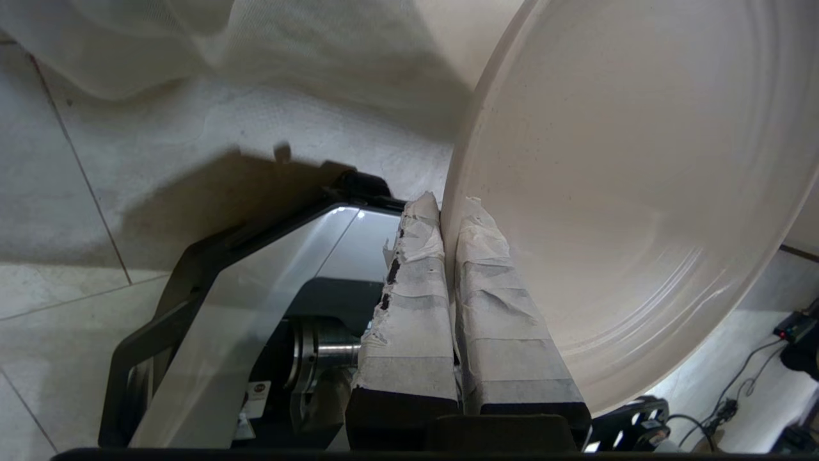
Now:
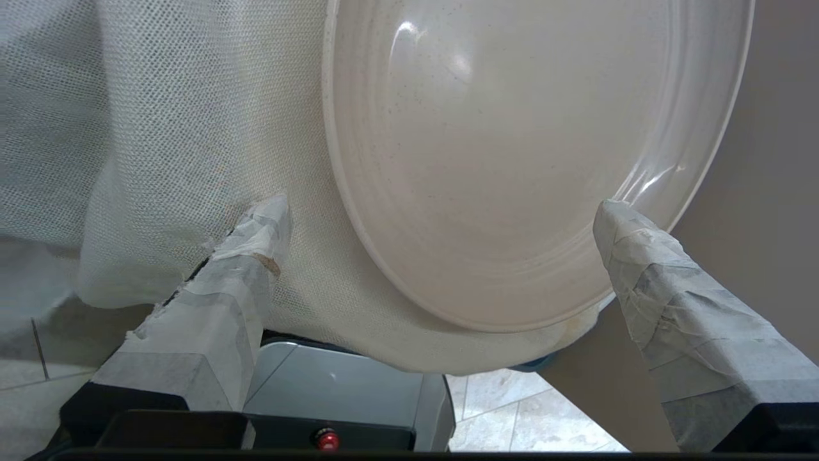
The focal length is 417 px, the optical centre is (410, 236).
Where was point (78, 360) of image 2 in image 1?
[153, 265]
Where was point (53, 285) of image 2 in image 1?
[119, 195]
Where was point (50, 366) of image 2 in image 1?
[130, 271]
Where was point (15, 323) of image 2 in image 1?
[94, 232]
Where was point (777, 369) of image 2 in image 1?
on the gripper
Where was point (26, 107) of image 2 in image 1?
out of view
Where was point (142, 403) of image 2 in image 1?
on the gripper
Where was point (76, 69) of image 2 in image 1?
out of view
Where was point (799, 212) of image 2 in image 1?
out of view
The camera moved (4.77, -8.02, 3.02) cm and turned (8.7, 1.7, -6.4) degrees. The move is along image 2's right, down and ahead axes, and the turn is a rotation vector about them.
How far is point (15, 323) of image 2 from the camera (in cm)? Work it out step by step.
Same point in image 1: (94, 232)
Lens distortion: small
Corrected for the turn = (94, 232) rotated by (-8.7, -1.7, 6.4) degrees = (72, 259)
Disparity in y = 259 - 323 = -64 px
Pixels from centre = 259 - 236 = 23 px
Depth = (focal length * move down - pixels from centre * move ahead) / disparity = (417 * (-8.02) - 23 * 3.02) / (-64) = (-3344.34 - 69.46) / (-64) = -3413.8 / (-64) = 53.3 cm
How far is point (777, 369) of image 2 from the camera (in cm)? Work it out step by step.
Same point in image 1: it moves with the camera, so can't triangulate
Depth by eye: about 7.4 cm
